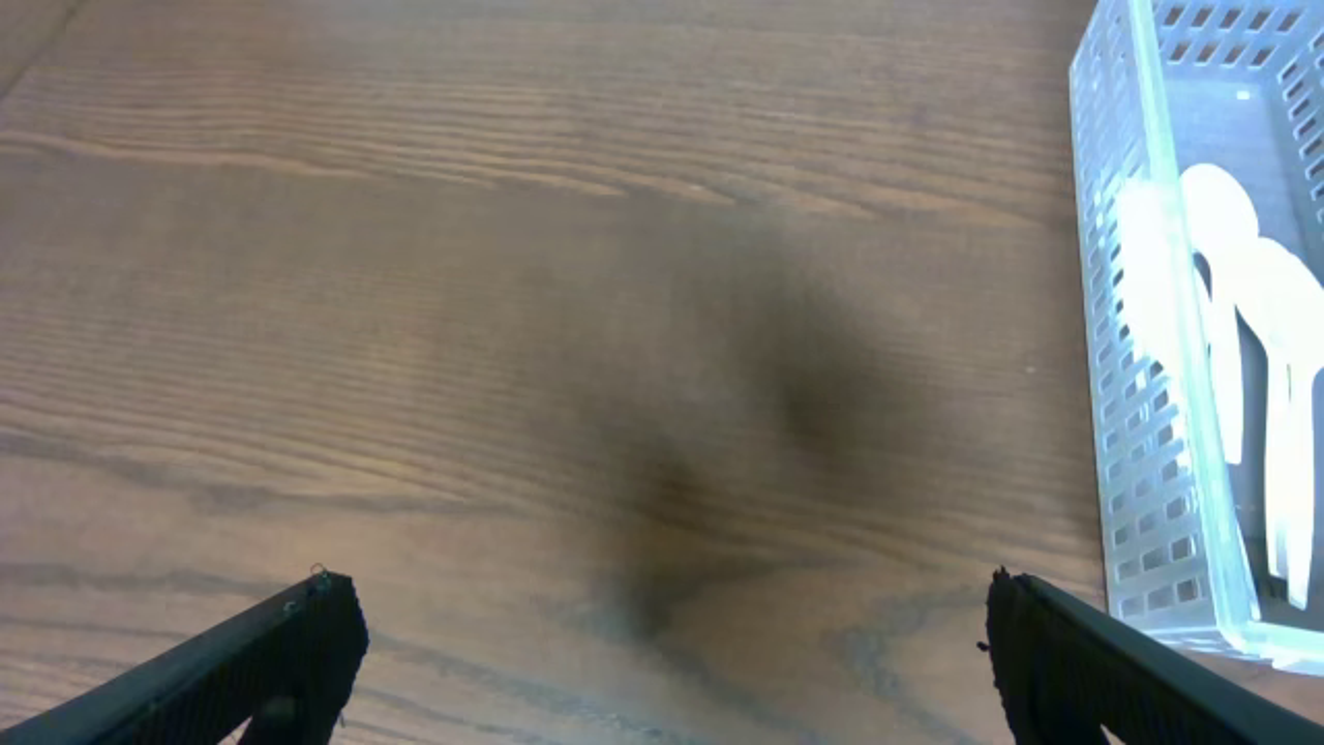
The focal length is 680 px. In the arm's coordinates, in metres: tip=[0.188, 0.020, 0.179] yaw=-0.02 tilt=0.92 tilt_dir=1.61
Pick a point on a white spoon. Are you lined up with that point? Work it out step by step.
White spoon: pixel (1221, 218)
Spot straight below the gripper: (698, 673)
Offset right in the image ≈ 0.263 m
Offset up in the image ≈ 0.208 m
Image right, in the arm's axes = (cos(yaw), sin(yaw)) = (cos(-0.02), sin(-0.02)) = (1.000, -0.020)
Image up, in the arm's axes = (-sin(yaw), cos(yaw)) = (0.020, 1.000)
Move = offset right * image right + offset up * image up = 0.263 * (1.000, -0.020) + 0.208 * (0.020, 1.000) = (0.267, 0.203) m
New position = tip + move = (0.188, 0.020) + (0.267, 0.203) = (0.455, 0.223) m
Length of the move = sqrt(0.267^2 + 0.203^2) = 0.335 m
Lined up (within 0.02 m)? 0.335 >= 0.02, so no
